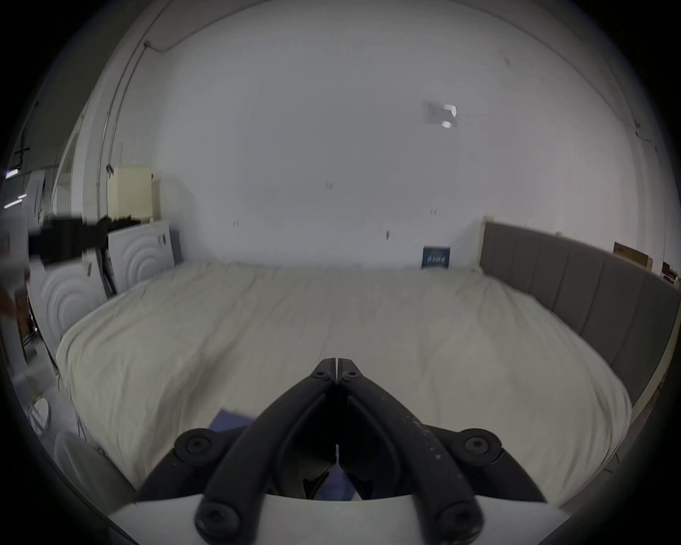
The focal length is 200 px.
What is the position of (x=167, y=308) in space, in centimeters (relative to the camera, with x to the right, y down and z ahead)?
(-64.8, 13.3, 56.6)

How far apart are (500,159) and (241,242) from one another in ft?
5.964

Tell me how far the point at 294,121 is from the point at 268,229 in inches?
27.41

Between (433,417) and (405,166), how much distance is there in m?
1.147

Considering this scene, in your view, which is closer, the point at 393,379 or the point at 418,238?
the point at 393,379

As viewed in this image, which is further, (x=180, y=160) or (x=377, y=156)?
(x=180, y=160)

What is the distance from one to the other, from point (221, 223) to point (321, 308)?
106.4 cm

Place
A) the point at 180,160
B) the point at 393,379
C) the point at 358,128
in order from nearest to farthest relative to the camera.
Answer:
the point at 393,379 → the point at 358,128 → the point at 180,160

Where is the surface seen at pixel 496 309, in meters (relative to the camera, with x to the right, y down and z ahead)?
(0.544, 0.126, 0.559)

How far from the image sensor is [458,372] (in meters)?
0.350

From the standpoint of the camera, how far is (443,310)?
59.8 centimetres

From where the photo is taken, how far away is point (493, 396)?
0.890ft

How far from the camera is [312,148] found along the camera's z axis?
1.022m

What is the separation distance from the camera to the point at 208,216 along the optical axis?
1.216m

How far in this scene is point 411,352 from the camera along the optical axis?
0.431 metres

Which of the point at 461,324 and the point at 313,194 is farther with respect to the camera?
the point at 313,194

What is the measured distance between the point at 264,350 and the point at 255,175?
1.094 m

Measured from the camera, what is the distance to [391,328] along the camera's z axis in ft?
1.730

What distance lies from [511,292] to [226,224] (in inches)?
65.12

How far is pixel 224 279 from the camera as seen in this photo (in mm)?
888

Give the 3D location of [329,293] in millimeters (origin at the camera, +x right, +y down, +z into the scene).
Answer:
(-43, 76, 757)

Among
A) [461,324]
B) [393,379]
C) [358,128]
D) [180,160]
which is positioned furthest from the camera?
[180,160]

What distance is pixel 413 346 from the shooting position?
452 mm
